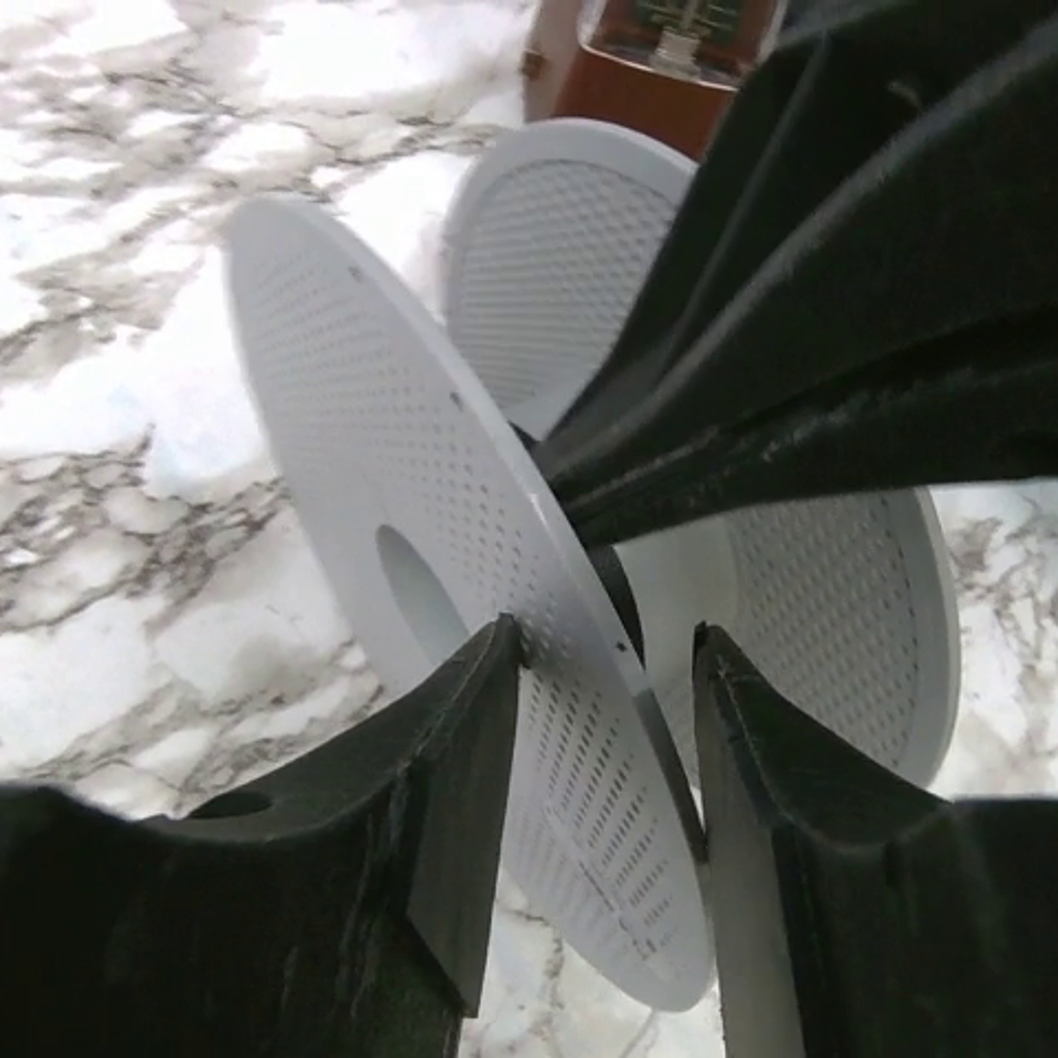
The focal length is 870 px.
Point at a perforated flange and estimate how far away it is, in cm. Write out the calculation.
Position in the image: (439, 530)
Endpoints: (247, 203), (699, 996)
Size in the image = √((699 - 247)² + (996 - 203)²) = 913 px
Actual size ≈ 16.9 cm
Depth = focal length · actual size / size in the image = 870 · 16.9 / 913 = 16.1 cm
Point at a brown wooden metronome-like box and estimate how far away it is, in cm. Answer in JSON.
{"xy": [653, 67], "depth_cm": 34.1}
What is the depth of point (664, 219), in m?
0.170
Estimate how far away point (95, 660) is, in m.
0.267
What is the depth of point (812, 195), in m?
0.110
